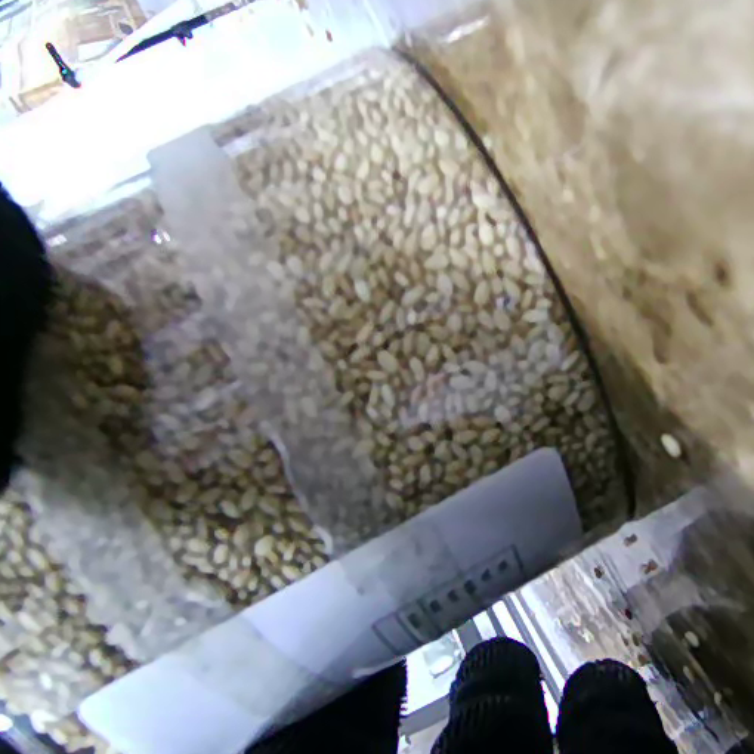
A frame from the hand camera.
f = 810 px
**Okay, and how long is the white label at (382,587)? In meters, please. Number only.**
0.058

